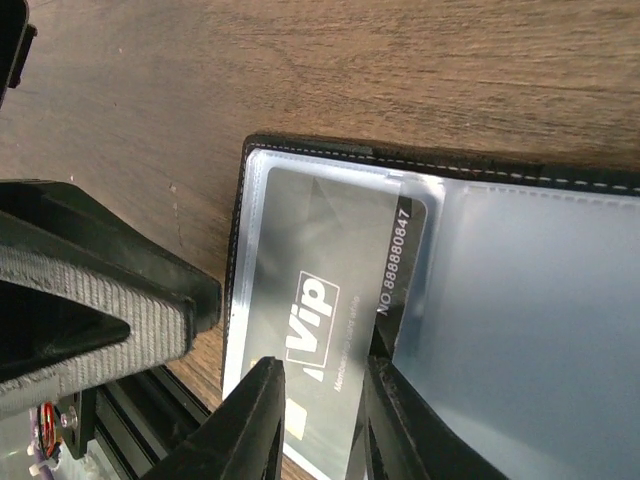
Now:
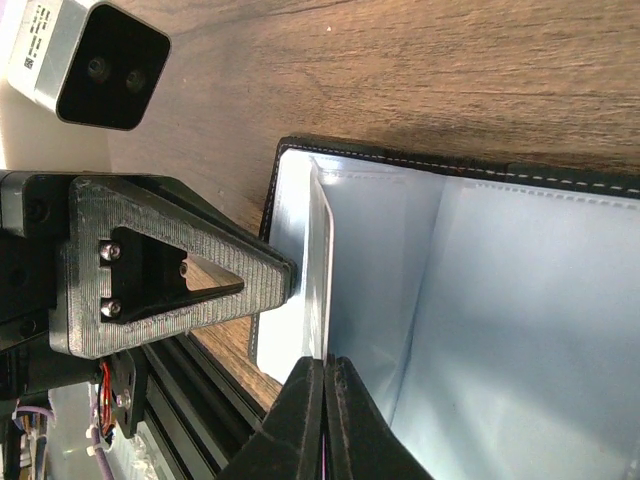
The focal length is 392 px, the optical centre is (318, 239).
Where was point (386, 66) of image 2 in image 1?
[379, 44]
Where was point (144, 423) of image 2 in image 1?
[95, 441]
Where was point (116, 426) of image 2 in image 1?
[62, 444]
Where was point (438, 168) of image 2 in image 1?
[446, 171]
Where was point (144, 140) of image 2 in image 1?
[74, 121]
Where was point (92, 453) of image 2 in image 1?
[36, 472]
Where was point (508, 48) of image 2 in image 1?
[543, 28]
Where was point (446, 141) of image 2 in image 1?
[459, 142]
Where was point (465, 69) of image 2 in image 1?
[484, 53]
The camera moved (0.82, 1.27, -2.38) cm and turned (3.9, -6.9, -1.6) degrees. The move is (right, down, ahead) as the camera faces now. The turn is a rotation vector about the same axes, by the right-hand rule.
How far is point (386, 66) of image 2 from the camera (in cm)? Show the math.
Same point in image 1: (379, 44)
Lens distortion: small
With the camera's turn undone = (379, 44) rotated by (-3.9, 6.9, 1.6) degrees = (431, 74)
Shift in x = 431 - 386 = 45 px
Pixels from centre = 431 - 318 = 113 px
Depth = (focal length · move right - pixels from centre · move ahead) / shift = (392 · 0.82 - 113 · (-2.38)) / 45 = (321.44 - (-268.94)) / 45 = 590.38 / 45 = 13.1 cm
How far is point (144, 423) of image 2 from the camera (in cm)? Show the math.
Same point in image 1: (95, 441)
Lens distortion: small
With the camera's turn undone = (95, 441) rotated by (-3.9, 6.9, 1.6) degrees = (141, 457)
Shift in y = 457 - 423 = 34 px
Pixels from centre = 457 - 239 = 218 px
Depth = (focal length · move down - pixels from centre · move ahead) / shift = (392 · 1.27 - 218 · (-2.38)) / 34 = (497.84 - (-518.84)) / 34 = 1016.68 / 34 = 29.9 cm
